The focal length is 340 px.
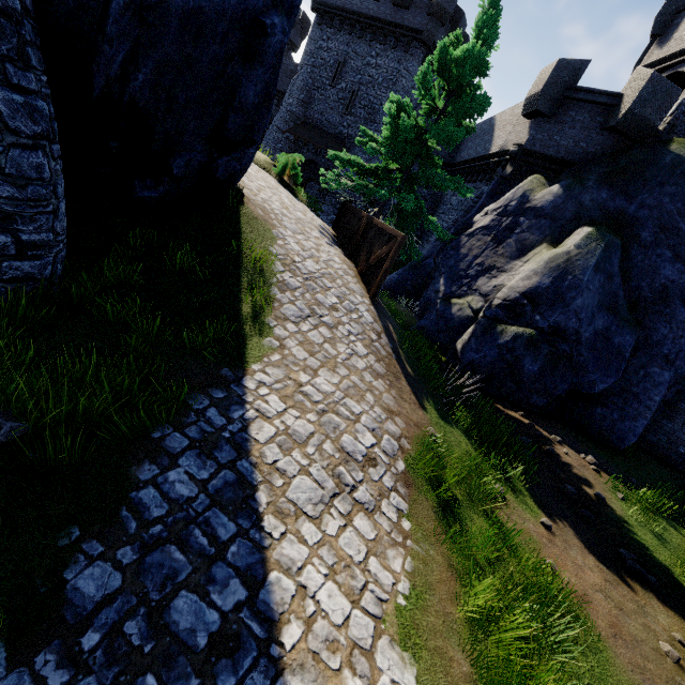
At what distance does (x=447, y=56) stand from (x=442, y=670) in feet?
53.9

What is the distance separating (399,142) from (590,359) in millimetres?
9804

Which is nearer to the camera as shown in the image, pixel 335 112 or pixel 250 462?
pixel 250 462

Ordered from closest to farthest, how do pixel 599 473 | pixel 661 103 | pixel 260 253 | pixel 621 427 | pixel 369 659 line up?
1. pixel 369 659
2. pixel 260 253
3. pixel 599 473
4. pixel 621 427
5. pixel 661 103

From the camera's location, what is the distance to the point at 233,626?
9.25 ft

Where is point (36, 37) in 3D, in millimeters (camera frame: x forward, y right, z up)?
(4324, -3858, 3845)

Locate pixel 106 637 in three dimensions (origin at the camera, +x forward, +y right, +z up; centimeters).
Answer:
(244, -168, -210)

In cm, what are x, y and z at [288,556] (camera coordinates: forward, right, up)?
(352, -56, -220)

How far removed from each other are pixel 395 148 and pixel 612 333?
978cm

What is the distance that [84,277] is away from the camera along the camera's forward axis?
5.73 m

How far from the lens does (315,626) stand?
10.1 feet

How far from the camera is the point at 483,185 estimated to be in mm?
18812

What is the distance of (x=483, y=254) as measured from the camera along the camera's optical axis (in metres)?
13.3

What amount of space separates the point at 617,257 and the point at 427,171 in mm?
6926

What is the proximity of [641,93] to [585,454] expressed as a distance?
1290 cm

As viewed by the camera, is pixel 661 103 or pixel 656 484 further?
pixel 661 103

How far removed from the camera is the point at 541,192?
13320mm

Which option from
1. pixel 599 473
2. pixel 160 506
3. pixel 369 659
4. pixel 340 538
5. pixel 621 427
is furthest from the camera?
pixel 621 427

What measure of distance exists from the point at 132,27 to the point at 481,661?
843 centimetres

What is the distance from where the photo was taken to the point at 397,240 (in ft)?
30.0

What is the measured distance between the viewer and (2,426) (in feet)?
10.5

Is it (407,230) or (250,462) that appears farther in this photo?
(407,230)

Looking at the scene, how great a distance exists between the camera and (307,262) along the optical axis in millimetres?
9047
